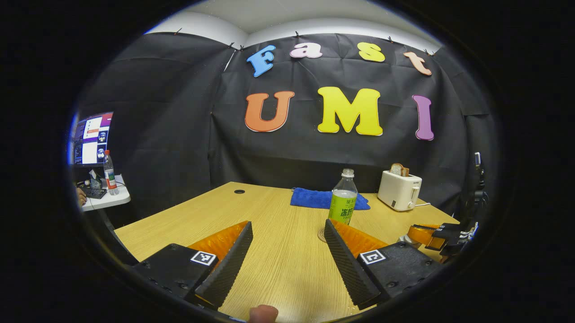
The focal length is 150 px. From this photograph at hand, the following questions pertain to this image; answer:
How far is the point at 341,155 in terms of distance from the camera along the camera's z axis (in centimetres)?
62.8

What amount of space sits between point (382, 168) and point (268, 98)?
29.42 inches

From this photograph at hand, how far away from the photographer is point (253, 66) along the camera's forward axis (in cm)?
77.8

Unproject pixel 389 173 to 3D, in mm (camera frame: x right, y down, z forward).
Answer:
(434, 42, 499)

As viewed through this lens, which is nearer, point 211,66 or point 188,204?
point 188,204

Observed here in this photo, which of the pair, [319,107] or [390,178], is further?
[319,107]

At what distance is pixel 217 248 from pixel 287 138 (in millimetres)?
661

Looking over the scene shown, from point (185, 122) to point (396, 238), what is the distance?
108.8 centimetres

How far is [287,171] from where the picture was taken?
2.340 feet

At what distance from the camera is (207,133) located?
30.12 inches

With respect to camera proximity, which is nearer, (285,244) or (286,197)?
(285,244)

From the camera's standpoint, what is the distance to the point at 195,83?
0.630 m

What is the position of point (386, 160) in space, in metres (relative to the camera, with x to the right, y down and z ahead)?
(0.474, -0.026, 0.572)

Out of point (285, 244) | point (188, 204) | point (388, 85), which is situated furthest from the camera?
point (388, 85)

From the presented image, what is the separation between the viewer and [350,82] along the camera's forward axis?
1.944 ft

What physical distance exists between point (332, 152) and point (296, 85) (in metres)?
0.484

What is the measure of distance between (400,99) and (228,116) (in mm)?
1002

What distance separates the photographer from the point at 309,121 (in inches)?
26.69

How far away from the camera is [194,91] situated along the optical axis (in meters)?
0.644

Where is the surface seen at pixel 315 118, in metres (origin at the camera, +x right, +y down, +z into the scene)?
(0.140, -0.262, 0.668)

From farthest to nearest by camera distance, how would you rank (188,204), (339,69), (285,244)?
(339,69) → (188,204) → (285,244)

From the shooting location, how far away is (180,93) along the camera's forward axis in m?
0.567

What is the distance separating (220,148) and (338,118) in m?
0.689
